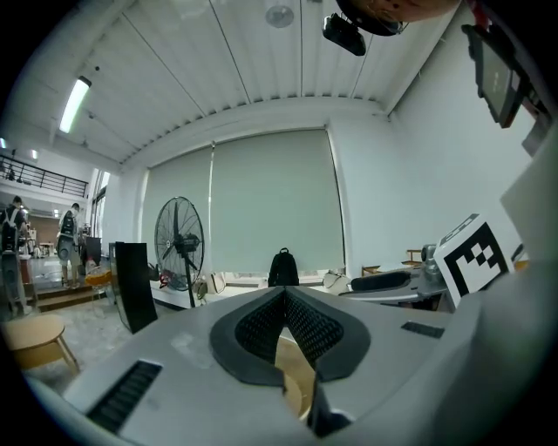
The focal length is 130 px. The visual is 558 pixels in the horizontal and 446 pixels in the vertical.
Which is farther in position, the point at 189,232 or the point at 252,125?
the point at 252,125

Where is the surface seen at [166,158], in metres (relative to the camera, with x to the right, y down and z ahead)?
(-2.002, -1.126, 1.753)

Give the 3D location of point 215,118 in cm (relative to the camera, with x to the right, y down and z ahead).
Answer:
(-91.5, -147.7, 145.1)

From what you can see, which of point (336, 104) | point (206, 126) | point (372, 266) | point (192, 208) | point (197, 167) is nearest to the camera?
point (192, 208)

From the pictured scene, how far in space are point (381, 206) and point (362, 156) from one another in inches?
24.68

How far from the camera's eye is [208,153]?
5.618 feet

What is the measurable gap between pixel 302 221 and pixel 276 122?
4.493 feet

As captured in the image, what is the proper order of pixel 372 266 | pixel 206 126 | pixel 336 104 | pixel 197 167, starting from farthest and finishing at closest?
pixel 197 167 → pixel 206 126 → pixel 336 104 → pixel 372 266

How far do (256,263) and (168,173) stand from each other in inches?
83.34

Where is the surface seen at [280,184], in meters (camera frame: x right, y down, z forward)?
(-0.008, -0.465, 1.546)

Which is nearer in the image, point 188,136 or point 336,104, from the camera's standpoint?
point 336,104

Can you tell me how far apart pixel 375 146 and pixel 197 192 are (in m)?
2.438

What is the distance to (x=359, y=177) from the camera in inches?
50.51

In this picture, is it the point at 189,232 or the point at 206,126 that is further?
the point at 206,126

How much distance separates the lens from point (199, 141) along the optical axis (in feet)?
5.369

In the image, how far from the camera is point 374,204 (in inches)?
48.73

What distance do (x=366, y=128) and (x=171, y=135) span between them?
290.2 cm

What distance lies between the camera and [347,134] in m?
1.349

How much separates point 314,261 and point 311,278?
1.084 ft

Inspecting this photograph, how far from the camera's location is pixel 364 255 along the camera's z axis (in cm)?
119.2

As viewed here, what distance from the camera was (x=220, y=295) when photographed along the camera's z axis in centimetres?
129.9

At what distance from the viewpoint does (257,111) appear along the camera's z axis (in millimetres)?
1376

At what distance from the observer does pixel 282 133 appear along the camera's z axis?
161.8 centimetres
